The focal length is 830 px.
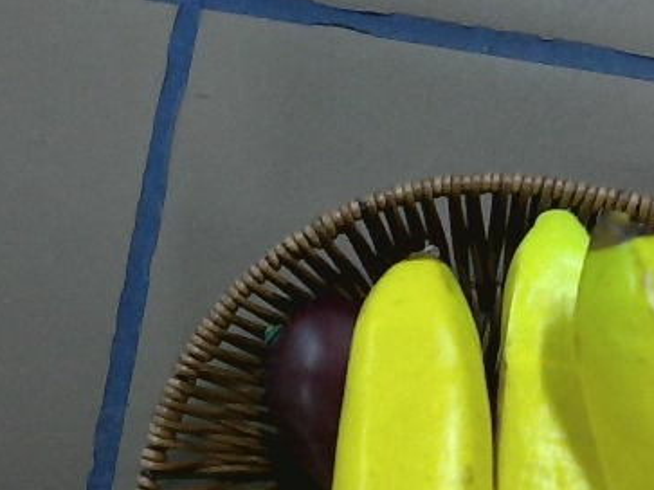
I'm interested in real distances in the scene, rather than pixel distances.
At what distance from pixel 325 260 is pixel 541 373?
0.089 m

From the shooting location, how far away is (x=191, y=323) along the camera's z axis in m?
0.316

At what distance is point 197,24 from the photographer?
32.7 cm

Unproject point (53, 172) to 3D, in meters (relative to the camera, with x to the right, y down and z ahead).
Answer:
(-0.103, -0.027, 0.328)

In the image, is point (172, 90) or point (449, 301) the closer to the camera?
point (449, 301)

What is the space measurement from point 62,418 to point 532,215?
18.9 centimetres

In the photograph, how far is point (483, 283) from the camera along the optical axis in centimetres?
28.9

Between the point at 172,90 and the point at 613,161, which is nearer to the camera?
the point at 613,161

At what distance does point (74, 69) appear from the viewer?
1.084 ft

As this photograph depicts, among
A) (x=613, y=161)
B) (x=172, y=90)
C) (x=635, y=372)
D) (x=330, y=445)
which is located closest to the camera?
(x=635, y=372)

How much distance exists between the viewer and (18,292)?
32.5cm

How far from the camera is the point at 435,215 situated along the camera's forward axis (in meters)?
0.271

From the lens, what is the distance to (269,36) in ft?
1.060

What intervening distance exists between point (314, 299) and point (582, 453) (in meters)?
0.102

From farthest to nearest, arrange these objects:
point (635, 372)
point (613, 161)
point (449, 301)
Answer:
point (613, 161) > point (449, 301) > point (635, 372)

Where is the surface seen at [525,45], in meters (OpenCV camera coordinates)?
(0.074, -0.074, 0.312)

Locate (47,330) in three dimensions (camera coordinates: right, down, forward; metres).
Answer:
(-0.105, 0.033, 0.322)

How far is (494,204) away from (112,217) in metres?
0.146

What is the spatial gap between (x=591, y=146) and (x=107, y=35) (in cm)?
18.7

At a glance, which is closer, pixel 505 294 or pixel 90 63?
pixel 505 294

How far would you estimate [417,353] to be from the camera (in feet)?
0.704

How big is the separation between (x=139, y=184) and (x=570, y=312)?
0.172 meters

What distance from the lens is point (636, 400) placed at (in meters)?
0.184
